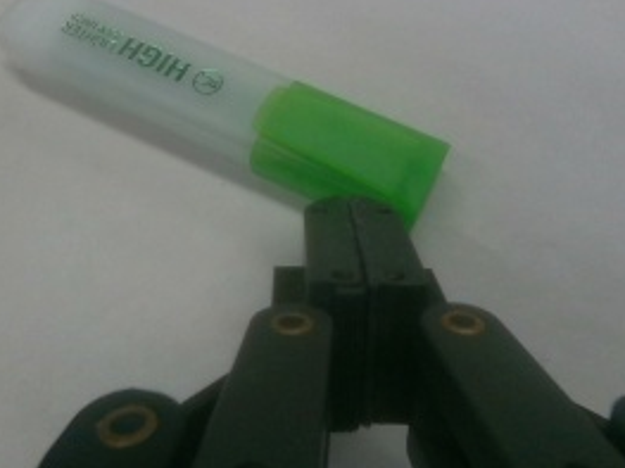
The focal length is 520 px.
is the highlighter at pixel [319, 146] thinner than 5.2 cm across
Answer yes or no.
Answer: Yes.
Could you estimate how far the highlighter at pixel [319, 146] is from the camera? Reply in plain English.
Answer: The camera is separated from the highlighter at pixel [319, 146] by 11.8 cm.
